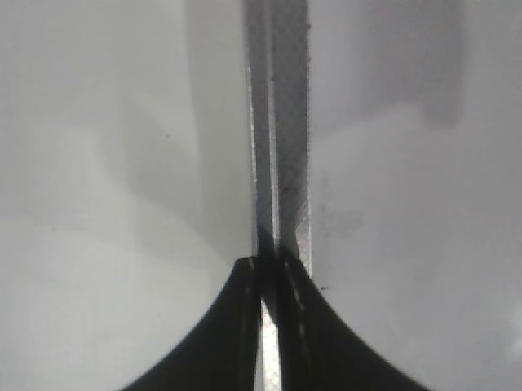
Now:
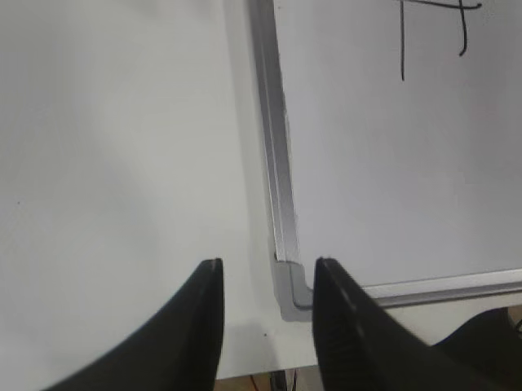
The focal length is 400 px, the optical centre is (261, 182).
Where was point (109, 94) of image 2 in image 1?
out of view
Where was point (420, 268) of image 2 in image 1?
out of view
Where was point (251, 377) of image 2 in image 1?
out of view
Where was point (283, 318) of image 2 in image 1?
out of view
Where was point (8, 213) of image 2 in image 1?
out of view
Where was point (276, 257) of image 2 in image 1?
out of view
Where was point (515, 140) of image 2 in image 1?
out of view
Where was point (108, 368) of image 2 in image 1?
on the gripper
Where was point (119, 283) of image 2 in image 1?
out of view
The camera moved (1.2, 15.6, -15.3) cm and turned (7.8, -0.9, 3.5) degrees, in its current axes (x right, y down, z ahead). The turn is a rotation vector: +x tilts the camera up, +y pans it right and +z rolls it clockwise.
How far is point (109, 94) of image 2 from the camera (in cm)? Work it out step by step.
Match in image 1: out of view, so can't triangulate
Estimated depth ~ 28.2 cm
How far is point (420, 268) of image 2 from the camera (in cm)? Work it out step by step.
Match in image 1: out of view, so can't triangulate
Estimated depth ~ 30.7 cm
